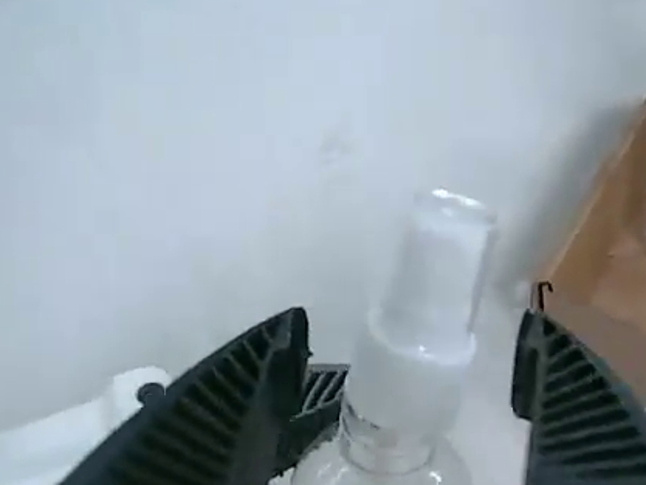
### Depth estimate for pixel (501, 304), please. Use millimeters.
301 mm

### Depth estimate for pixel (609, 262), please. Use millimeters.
298 mm

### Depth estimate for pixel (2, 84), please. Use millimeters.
507 mm

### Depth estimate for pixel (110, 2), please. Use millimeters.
539 mm

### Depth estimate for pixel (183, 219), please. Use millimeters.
379 mm

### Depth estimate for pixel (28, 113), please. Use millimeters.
477 mm

